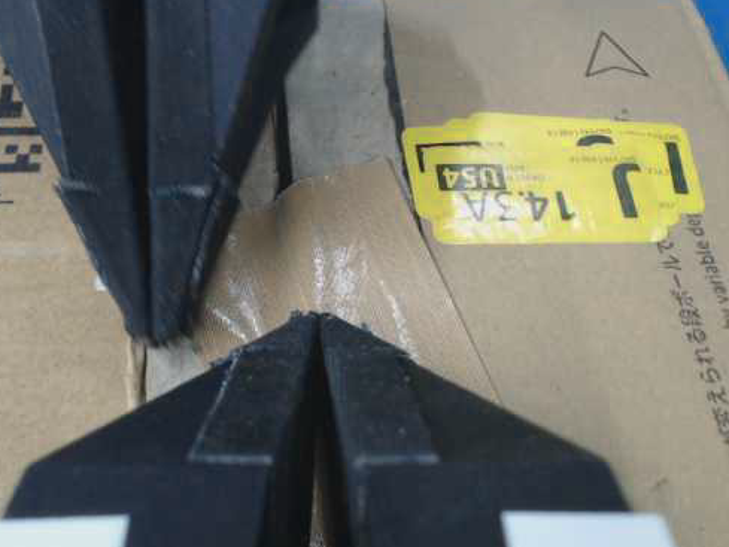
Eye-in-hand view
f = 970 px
**Question:** Camera-to-tan tape strip at (339, 258) range?
**Answer:** Roughly 18.0 centimeters

**Question:** What's the range from the camera to point (412, 206)?
**Answer:** Roughly 18.9 centimeters

**Question:** Check whether the distance from the camera to point (610, 304) exceeds 11 centimeters.
**Answer:** Yep

**Question:** Estimate how far from the lens point (155, 97) is.
**Answer:** Roughly 15.0 centimeters

**Question:** What distance separates point (480, 458) from the camera?
**Answer:** Roughly 9.9 centimeters

**Question:** Point (644, 324) — depth?
**Answer:** Roughly 18.4 centimeters

**Question:** What is the distance between the camera and point (565, 422)?
**Answer:** Roughly 16.9 centimeters

